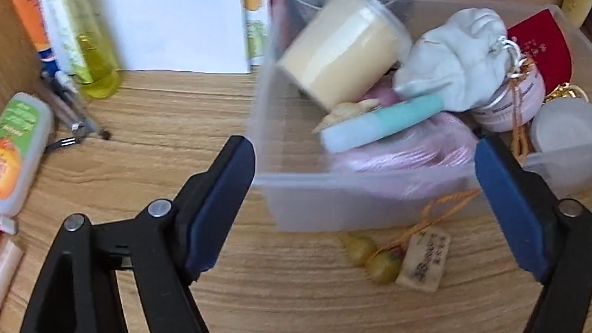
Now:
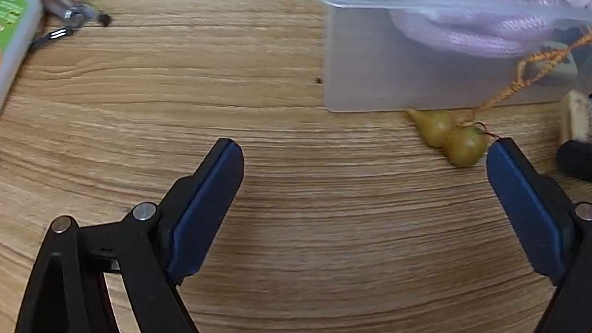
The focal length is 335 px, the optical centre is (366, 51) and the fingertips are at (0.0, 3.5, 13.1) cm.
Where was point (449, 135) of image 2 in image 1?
[366, 260]
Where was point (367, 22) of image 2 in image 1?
[289, 189]
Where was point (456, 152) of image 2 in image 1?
[372, 273]
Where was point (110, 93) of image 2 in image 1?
[114, 201]
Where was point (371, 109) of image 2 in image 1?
[313, 229]
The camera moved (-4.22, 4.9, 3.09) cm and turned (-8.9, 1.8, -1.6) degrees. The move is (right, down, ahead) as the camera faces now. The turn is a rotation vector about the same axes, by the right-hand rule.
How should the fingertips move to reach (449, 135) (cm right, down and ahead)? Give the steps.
Match in image 1: (366, 260)
Lens distortion: noticeable, but triangulation still works here
Without the rotation = (366, 260) rotated by (8.9, -1.8, 1.6) degrees = (351, 194)
Parallax in x = 351 - 449 = -98 px
Pixels from centre = 351 - 366 = -15 px
Depth = (focal length × move right - pixels from centre × move ahead) / parallax = (335 × (-4.22) - (-15) × 3.09) / (-98) = (-1413.7 - (-46.35)) / (-98) = -1367.35 / (-98) = 14.0 cm
Right of the camera ≈ 3.6 cm
Down from the camera ≈ 3.6 cm
From the fingertips = (right, down, depth) - fingertips = (3.6, 3.6, 14.0) - (0.0, 3.5, 13.1) = (3.6, 0.1, 0.9) cm
If I closed now, would that point be between the fingertips? maybe
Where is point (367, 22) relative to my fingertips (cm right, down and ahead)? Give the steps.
Match in image 1: (289, 189)
Lens distortion: too large to triangulate
Depth by eye ≈ 11.4 cm
Right of the camera = (x - centre x) × depth / focal length = (367 - 366) × 11.4 / 335 = 0.0 cm
Down from the camera = (y - centre y) × depth / focal length = (22 - 51) × 11.4 / 335 = -1.0 cm
From the fingertips = (right, down, depth) - fingertips = (0.0, -1.0, 11.4) - (0.0, 3.5, 13.1) = (0.0, -4.5, -1.7) cm
If I closed now, would that point be between the fingertips? no
